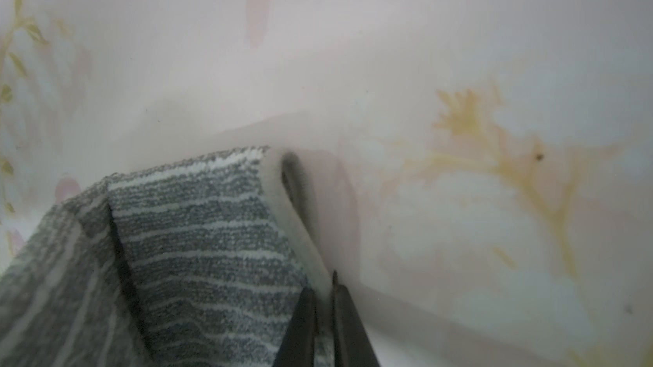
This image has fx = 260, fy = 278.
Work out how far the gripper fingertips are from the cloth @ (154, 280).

The cloth @ (154, 280) is 8.4 centimetres away.

